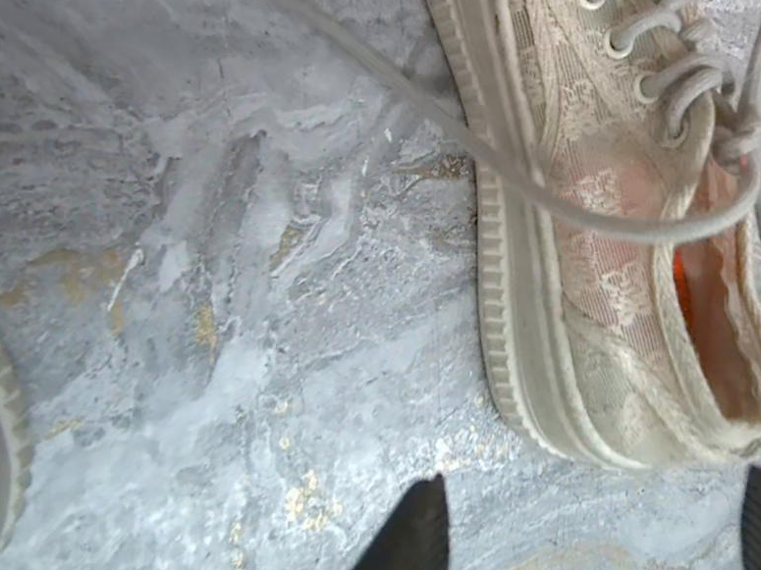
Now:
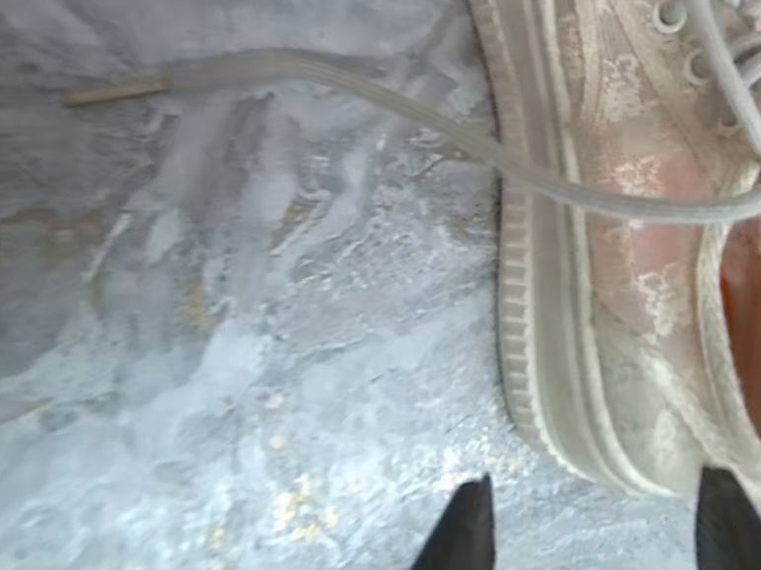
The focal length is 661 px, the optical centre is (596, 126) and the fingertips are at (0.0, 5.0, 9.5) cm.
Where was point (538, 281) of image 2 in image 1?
[513, 283]
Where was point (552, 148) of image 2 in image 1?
[520, 166]
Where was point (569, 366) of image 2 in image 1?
[544, 358]
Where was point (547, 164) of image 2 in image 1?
[517, 178]
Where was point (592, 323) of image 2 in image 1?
[563, 319]
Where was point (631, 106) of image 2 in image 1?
[589, 125]
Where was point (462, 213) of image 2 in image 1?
[442, 226]
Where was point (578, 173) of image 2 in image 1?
[544, 187]
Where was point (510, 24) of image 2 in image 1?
[476, 54]
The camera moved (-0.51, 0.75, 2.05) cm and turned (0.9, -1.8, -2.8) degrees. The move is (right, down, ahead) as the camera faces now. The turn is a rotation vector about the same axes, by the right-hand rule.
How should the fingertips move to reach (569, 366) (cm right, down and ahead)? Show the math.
Same point in image 1: (544, 358)
Lens distortion: small, but non-square pixels can throw off triangulation
Depth ≈ 17.6 cm
Right of the camera ≈ -0.7 cm
Down from the camera ≈ 6.0 cm
Offset = (right, down, depth) - fingertips = (-0.7, 6.0, 17.6) - (0.0, 5.0, 9.5) = (-0.7, 1.0, 8.1) cm
If I closed now, would that point be between the fingertips? no
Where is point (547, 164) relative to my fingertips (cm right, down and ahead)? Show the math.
Same point in image 1: (517, 178)
Lens distortion: small, but non-square pixels can throw off triangulation
Depth ≈ 17.7 cm
Right of the camera = (x - centre x) * depth / focal length = (547 - 596) * 17.7 / 661 = -1.3 cm
Down from the camera = (y - centre y) * depth / focal length = (164 - 126) * 17.7 / 661 = 1.0 cm
Offset = (right, down, depth) - fingertips = (-1.3, 1.0, 17.7) - (0.0, 5.0, 9.5) = (-1.3, -4.0, 8.2) cm
If I closed now, would that point be between the fingertips? no
